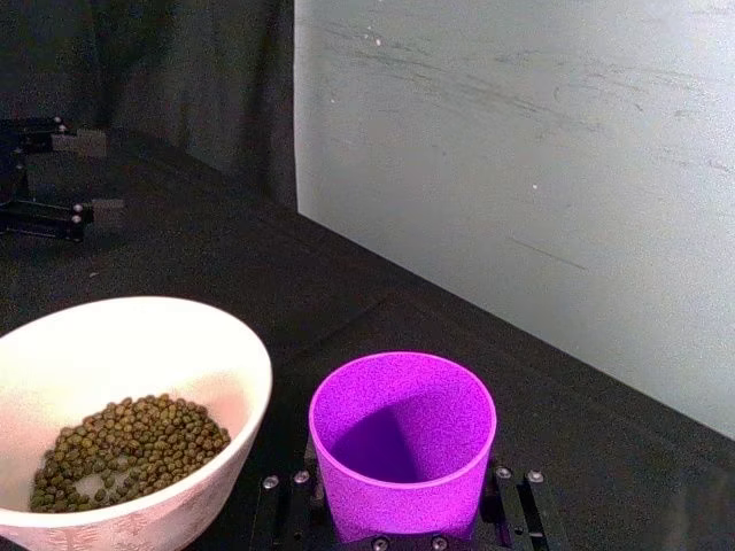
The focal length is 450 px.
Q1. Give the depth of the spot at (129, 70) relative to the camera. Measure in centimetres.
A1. about 76 cm

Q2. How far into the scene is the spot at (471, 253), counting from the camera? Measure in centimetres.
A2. about 76 cm

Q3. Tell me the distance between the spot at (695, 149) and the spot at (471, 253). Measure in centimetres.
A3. about 34 cm

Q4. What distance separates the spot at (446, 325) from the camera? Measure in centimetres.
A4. about 40 cm

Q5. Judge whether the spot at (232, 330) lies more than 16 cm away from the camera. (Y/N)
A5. Y

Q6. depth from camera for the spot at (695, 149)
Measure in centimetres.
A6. about 53 cm

